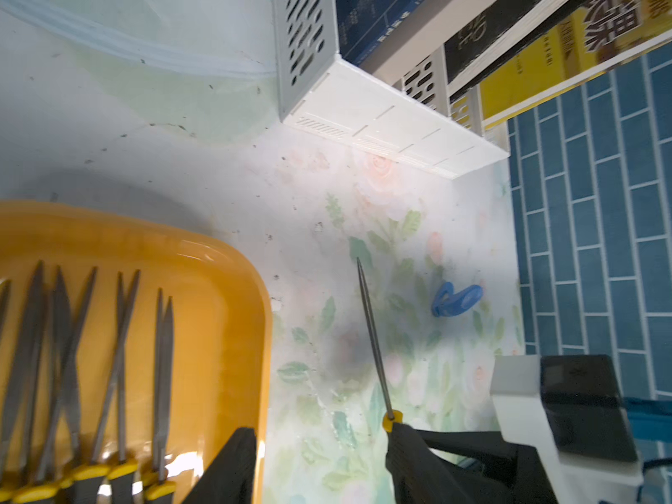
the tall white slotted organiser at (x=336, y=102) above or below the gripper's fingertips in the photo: Above.
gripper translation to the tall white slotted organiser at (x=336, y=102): 1.3 centimeters right, 10.0 centimeters up, 24.2 centimeters forward.
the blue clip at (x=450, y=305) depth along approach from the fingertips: 27.6 centimeters.
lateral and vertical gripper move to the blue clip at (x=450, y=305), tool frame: 18.3 centimeters right, 13.7 centimeters down.
